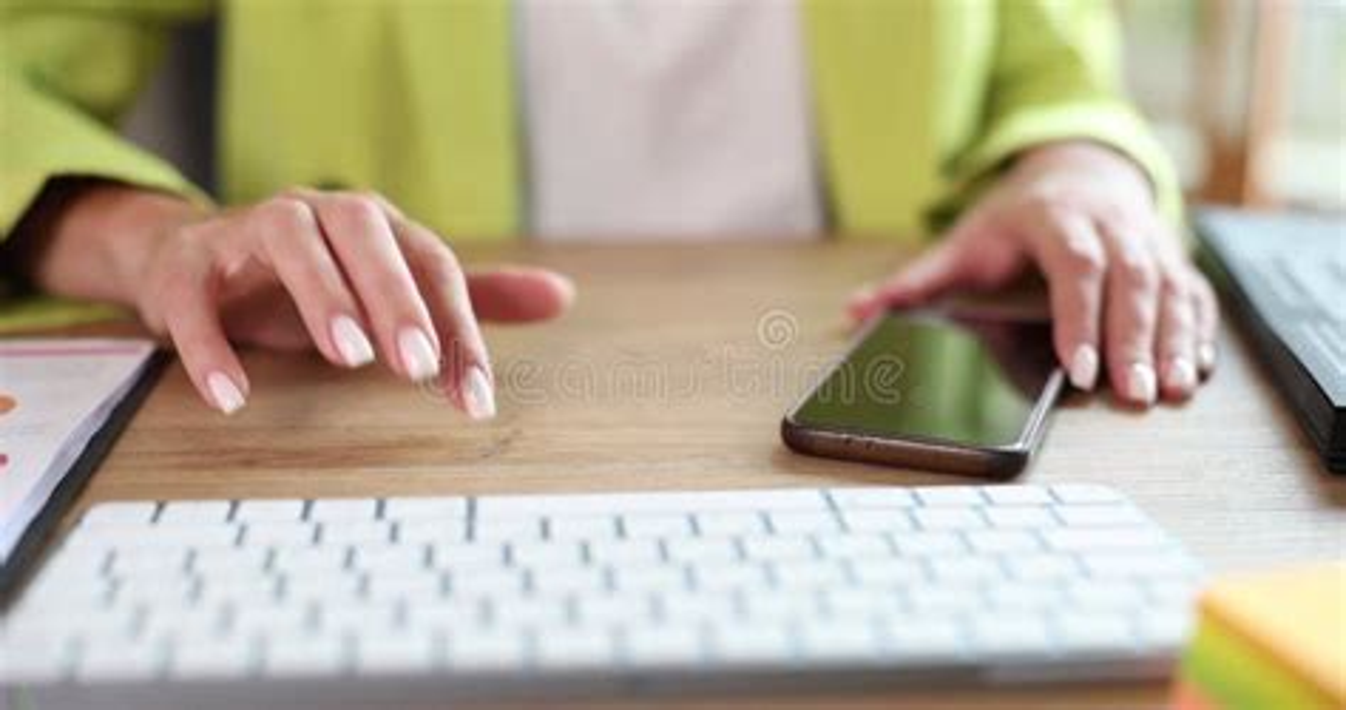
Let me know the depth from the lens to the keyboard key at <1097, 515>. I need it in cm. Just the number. 54.4
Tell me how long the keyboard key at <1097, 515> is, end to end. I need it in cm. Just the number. 2.0
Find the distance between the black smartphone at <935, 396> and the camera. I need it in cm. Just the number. 61.8
